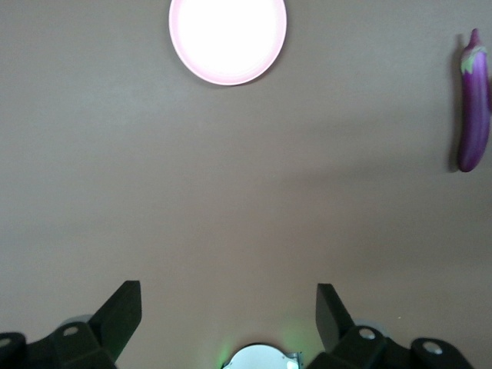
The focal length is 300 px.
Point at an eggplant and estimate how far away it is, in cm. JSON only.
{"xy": [475, 86], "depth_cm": 52.4}
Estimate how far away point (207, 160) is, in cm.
58.8
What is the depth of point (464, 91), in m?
0.538
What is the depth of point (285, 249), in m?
0.641
